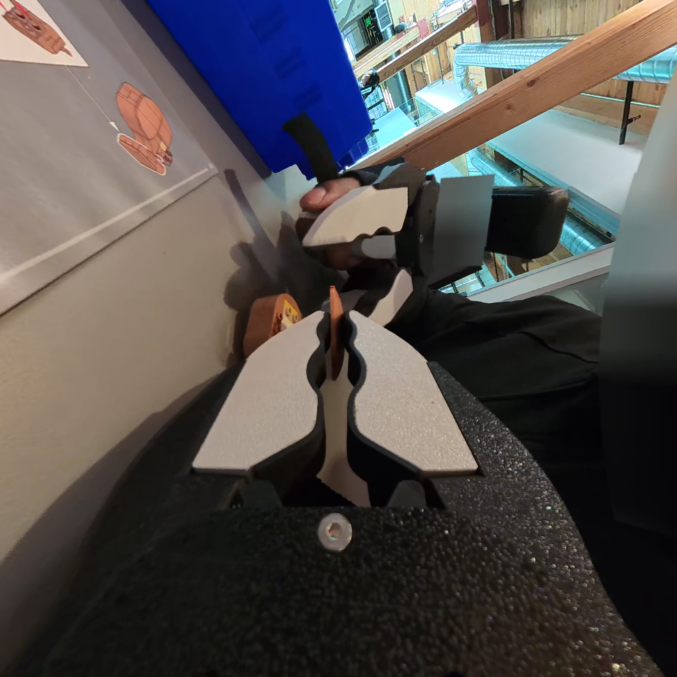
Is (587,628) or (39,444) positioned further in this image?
(39,444)

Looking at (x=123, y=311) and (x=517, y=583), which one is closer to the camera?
(x=517, y=583)

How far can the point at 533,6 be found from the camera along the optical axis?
371.8cm

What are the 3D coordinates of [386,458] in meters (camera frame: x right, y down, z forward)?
(0.011, 0.028, 0.065)

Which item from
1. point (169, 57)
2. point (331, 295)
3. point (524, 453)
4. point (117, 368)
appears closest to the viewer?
point (524, 453)

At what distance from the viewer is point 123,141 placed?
125mm

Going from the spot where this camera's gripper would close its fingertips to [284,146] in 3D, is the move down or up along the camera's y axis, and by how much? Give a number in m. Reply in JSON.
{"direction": "up", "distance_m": 0.162}

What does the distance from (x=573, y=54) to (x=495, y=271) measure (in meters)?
3.890

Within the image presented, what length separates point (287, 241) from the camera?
0.260 meters

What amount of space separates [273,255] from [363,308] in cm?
9.1

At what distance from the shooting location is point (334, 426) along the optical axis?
0.749ft

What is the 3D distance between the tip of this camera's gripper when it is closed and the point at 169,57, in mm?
205

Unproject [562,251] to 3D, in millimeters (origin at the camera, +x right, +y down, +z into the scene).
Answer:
(2882, -1112, 3648)

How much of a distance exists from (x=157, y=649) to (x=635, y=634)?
0.994 ft

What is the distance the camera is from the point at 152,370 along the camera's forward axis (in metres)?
0.106

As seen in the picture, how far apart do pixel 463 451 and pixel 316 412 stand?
3.7 centimetres

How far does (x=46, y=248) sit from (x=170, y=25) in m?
0.208

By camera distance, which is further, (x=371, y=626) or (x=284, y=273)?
(x=284, y=273)

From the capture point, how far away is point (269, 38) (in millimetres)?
191

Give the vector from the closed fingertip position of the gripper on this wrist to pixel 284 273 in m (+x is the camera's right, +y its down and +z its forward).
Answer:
(-0.044, -0.043, 0.090)

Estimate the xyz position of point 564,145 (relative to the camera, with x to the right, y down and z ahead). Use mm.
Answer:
(2525, -2151, 3171)

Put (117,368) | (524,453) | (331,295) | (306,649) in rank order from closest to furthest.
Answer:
(306,649)
(524,453)
(117,368)
(331,295)

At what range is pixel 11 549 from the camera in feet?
0.210

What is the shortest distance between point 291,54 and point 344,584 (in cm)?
28.4

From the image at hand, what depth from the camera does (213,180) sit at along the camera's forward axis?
0.183 meters

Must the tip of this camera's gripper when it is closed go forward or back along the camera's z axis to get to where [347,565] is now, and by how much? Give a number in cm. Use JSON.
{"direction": "back", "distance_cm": 9.8}

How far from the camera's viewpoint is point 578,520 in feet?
0.750
